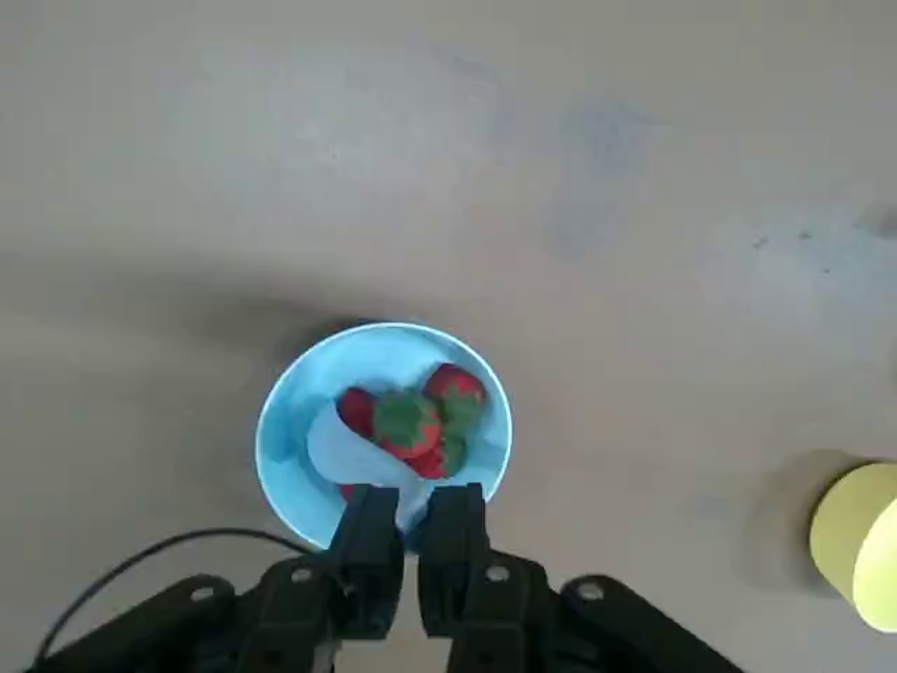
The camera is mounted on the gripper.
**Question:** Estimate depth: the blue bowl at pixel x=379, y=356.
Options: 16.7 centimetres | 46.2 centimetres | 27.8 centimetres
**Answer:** 27.8 centimetres

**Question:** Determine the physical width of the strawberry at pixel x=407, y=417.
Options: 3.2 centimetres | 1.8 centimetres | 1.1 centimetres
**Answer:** 3.2 centimetres

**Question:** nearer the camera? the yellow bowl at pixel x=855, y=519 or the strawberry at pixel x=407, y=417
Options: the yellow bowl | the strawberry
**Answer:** the strawberry

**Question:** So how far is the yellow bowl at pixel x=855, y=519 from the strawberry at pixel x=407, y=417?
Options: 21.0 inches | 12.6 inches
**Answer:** 12.6 inches

